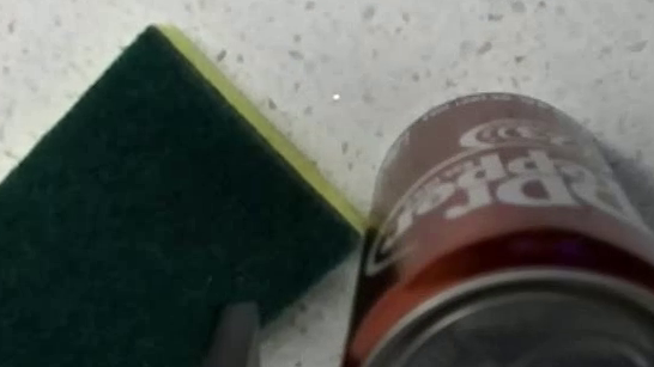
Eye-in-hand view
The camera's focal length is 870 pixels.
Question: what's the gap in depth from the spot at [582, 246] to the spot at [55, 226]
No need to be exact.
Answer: My estimate is 8 centimetres.

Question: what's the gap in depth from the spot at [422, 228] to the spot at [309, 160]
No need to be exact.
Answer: My estimate is 7 centimetres.

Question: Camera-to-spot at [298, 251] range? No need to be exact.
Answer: That's 21 centimetres.

